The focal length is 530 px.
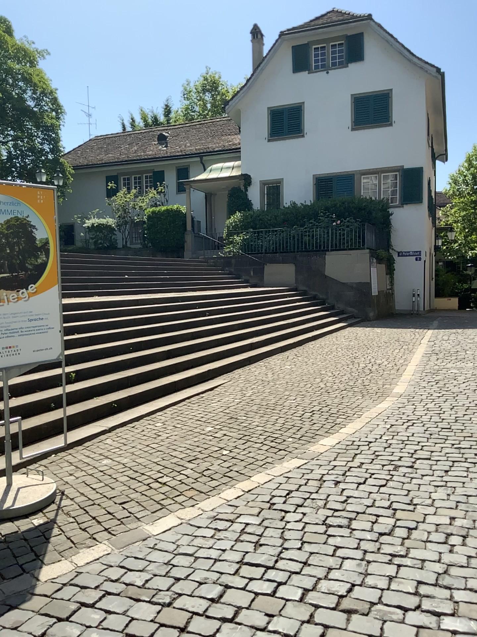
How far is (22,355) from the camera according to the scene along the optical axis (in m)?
3.89

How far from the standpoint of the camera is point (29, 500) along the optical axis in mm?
3682

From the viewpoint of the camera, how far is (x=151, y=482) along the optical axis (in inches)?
161

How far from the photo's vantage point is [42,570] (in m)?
2.96

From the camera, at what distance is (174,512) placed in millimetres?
3664

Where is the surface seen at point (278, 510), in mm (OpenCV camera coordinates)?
(264, 1314, 3604)

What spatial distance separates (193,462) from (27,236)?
87.4 inches

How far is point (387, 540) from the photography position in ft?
10.2

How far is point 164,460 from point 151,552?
4.46ft

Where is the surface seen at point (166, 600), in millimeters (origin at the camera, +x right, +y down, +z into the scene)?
(-360, 1394, 2613)

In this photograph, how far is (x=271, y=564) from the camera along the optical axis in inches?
114

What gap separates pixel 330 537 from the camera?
125 inches

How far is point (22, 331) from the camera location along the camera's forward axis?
152 inches

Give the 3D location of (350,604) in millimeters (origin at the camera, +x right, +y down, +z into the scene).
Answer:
(528, 1370, 2525)
